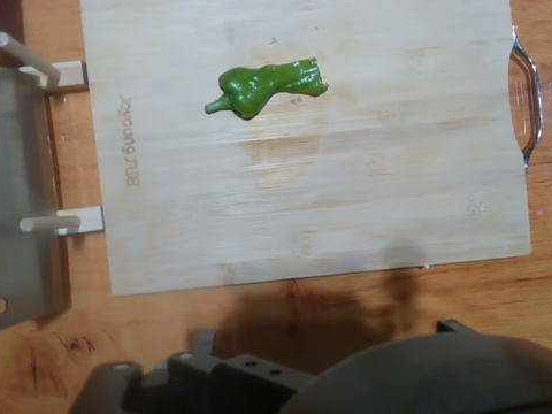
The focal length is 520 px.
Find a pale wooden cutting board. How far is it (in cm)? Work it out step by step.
Pixel: (367, 178)
Edge pixels: (98, 147), (510, 110)
Size in pixels = √((510 − 98)² + (147 − 110)²) = 414 px
Real size ≈ 32.3 cm
Distance = focal length × real size ÷ size in pixels = 520 × 32.3 ÷ 414 = 40.6 cm
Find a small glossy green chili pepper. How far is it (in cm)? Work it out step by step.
Pixel: (250, 85)
Edge pixels: (222, 96), (323, 83)
Size in pixels = √((323 − 222)² + (96 − 83)²) = 102 px
Real size ≈ 7.8 cm
Distance = focal length × real size ÷ size in pixels = 520 × 7.8 ÷ 102 = 39.8 cm
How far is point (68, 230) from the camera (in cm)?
41.1
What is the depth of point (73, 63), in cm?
40.6
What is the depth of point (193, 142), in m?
0.409
